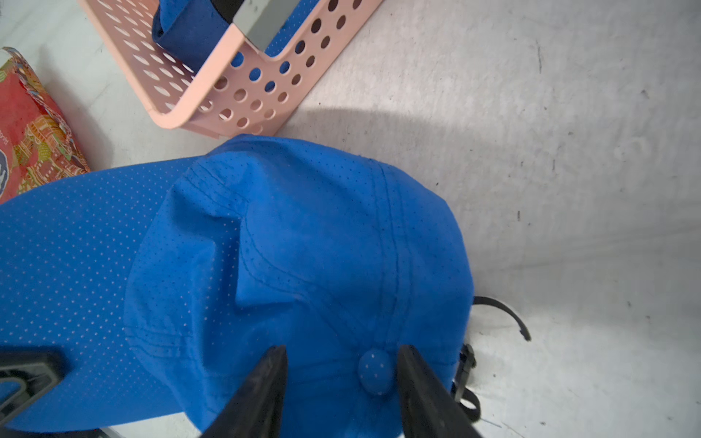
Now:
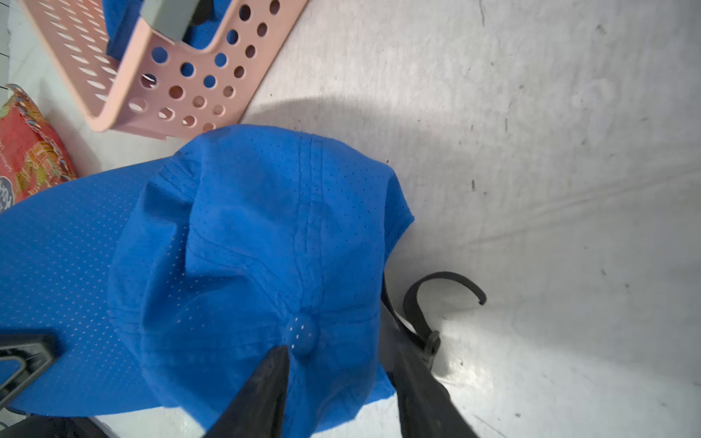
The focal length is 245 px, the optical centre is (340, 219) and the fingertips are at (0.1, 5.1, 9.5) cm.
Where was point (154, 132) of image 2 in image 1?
[211, 131]
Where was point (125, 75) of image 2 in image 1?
[207, 77]
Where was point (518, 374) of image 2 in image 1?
[546, 387]
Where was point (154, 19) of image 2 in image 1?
[249, 29]
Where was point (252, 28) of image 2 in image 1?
[318, 40]
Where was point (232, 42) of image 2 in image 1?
[298, 52]
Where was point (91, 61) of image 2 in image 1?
[140, 48]
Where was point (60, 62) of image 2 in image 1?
[118, 49]
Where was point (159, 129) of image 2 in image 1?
[216, 128]
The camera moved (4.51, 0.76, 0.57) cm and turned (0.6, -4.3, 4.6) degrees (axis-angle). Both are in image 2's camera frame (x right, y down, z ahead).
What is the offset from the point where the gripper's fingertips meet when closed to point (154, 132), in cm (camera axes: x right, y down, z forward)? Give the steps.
Match in image 1: (211, 131)
Lens distortion: small
With the camera's turn undone = (211, 131) rotated by (-0.6, 4.3, -4.6) degrees = (228, 146)
Parallax in x = 228 - 154 = 74 px
Pixels from centre = 228 - 340 = -112 px
Depth = (focal length * move right - pixels from centre * move ahead) / parallax = (245 * 4.51 - (-112) * 0.57) / 74 = (1104.95 - (-63.84)) / 74 = 1168.79 / 74 = 15.8 cm
Right of the camera ≈ -12.0 cm
Down from the camera ≈ -5.2 cm
From the fingertips = (right, down, depth) - fingertips = (-12.0, -5.2, 15.8) - (0.1, 5.1, 9.5) = (-12.1, -10.3, 6.3) cm
Between the fingers? no
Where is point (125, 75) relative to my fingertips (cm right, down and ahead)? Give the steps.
Match in image 1: (207, 77)
Lens distortion: small
With the camera's turn undone = (207, 77) rotated by (-0.6, 4.3, -4.6) degrees = (220, 96)
Parallax in x = 220 - 125 = 95 px
Pixels from centre = 220 - 340 = -120 px
Depth = (focal length * move right - pixels from centre * move ahead) / parallax = (245 * 4.51 - (-120) * 0.57) / 95 = (1104.95 - (-68.4)) / 95 = 1173.35 / 95 = 12.4 cm
Right of the camera ≈ -10.9 cm
Down from the camera ≈ -6.9 cm
From the fingertips = (right, down, depth) - fingertips = (-10.9, -6.9, 12.4) - (0.1, 5.1, 9.5) = (-11.0, -12.0, 2.9) cm
Between the fingers? no
